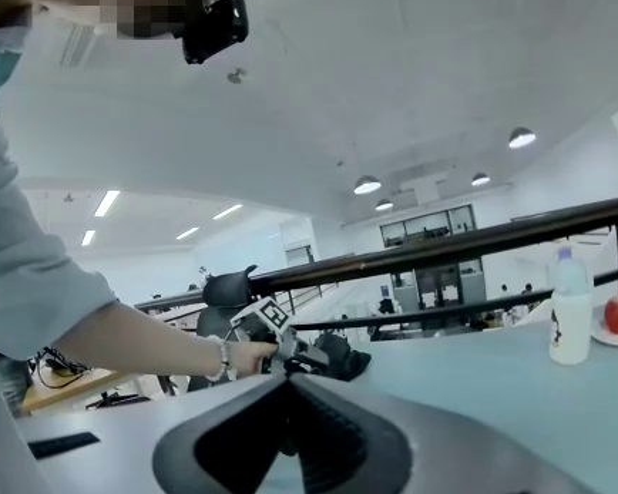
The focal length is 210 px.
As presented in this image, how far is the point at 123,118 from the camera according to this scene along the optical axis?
66.12 inches

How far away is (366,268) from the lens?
27.20 inches

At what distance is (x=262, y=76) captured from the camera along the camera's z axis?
7.994 feet

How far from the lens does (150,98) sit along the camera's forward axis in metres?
1.93

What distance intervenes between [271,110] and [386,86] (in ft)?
6.11

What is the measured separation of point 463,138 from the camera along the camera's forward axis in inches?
175.70

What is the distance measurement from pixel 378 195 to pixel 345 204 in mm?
1076

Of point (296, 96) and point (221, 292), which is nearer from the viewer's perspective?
point (221, 292)

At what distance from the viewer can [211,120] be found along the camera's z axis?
2682 mm

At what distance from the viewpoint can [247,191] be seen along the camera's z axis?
3.32 m

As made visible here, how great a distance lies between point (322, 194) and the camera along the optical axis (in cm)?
559.8

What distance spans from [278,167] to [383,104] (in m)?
2.21

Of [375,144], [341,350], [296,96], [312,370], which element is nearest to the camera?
[312,370]

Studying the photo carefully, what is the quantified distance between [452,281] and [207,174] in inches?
310.40

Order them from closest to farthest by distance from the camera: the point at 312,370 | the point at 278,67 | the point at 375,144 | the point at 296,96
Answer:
the point at 312,370
the point at 278,67
the point at 296,96
the point at 375,144

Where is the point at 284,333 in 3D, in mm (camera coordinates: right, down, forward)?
(-42, 151, 352)

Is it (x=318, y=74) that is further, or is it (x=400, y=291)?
(x=400, y=291)

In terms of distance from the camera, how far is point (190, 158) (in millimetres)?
2452

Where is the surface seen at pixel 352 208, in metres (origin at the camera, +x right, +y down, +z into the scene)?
(1.393, -1.237, 6.845)

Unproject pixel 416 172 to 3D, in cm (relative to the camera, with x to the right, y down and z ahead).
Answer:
(305.9, -213.0, 574.5)

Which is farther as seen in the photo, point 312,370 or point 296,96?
point 296,96

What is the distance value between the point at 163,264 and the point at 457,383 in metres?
7.24

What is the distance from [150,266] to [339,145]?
238.83 inches
